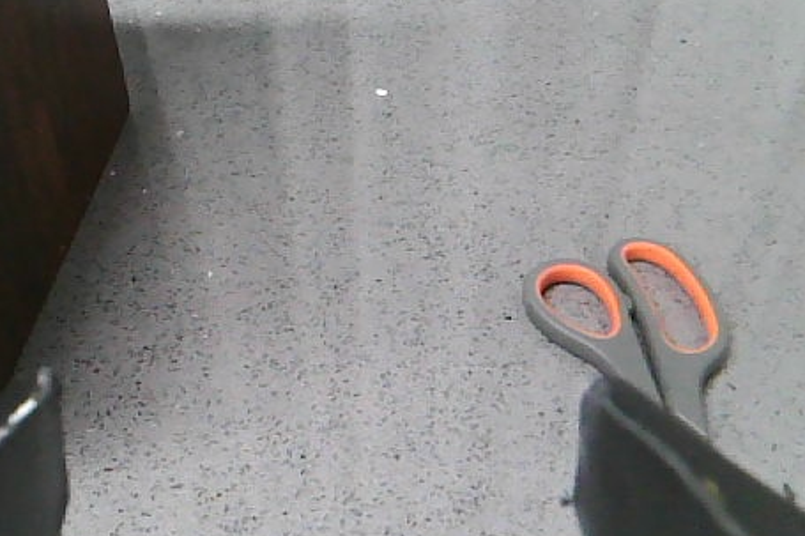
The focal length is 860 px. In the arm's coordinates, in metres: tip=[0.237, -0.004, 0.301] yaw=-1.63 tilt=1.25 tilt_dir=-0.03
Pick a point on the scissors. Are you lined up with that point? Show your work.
Scissors: pixel (637, 313)
Going straight down, the gripper lands: below the picture
Error right in the picture ~ 0.112 m
Error up in the picture ~ 0.176 m
Picture right, in the arm's axes = (cos(yaw), sin(yaw)) = (cos(-1.63), sin(-1.63)) = (-0.059, -0.998)
Picture up, in the arm's axes = (-sin(yaw), cos(yaw)) = (0.998, -0.059)
Move = error right * picture right + error up * picture up = 0.112 * (-0.059, -0.998) + 0.176 * (0.998, -0.059) = (0.169, -0.122) m
Goal = tip + move = (0.237, -0.004) + (0.169, -0.122) = (0.406, -0.126) m
Length of the move = sqrt(0.169**2 + (-0.122)**2) = 0.208 m
Lined up (within 0.02 m)? 0.208 >= 0.02, so no
